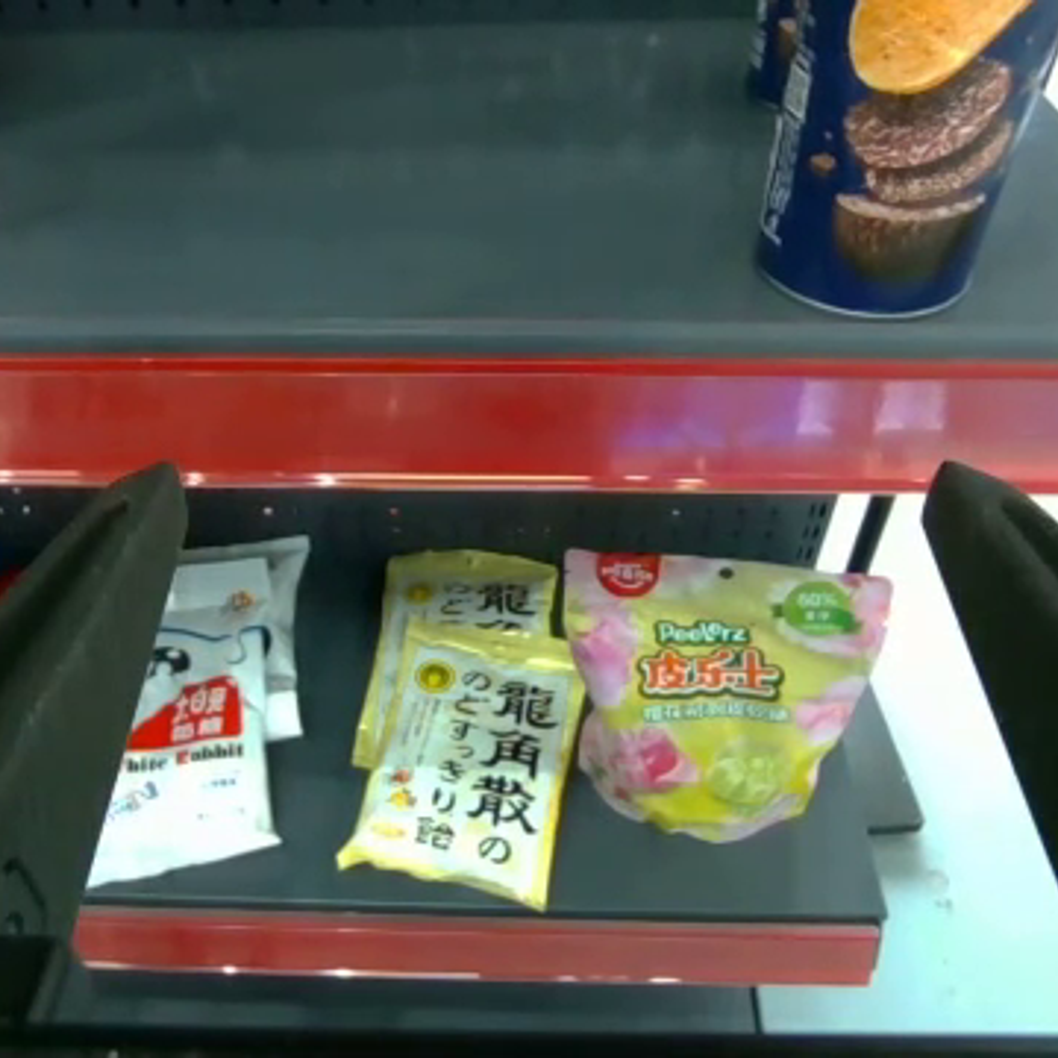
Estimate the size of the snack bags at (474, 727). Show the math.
True size ≈ 18.2 cm
Endpoints: (442, 880), (494, 632)
Size in pixels = sqrt((494 - 442)^2 + (880 - 632)^2) = 253 px
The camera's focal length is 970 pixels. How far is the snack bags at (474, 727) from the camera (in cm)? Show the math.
Depth = focal length * true size / size in pixels = 970 * 18.2 / 253 = 69.8 cm
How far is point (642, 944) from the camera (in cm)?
63.3
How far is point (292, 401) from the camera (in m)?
0.29
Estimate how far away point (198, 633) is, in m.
0.69
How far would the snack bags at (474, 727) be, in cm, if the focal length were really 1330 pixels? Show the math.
Depth = focal length * true size / size in pixels = 1330 * 18.2 / 253 = 95.7 cm
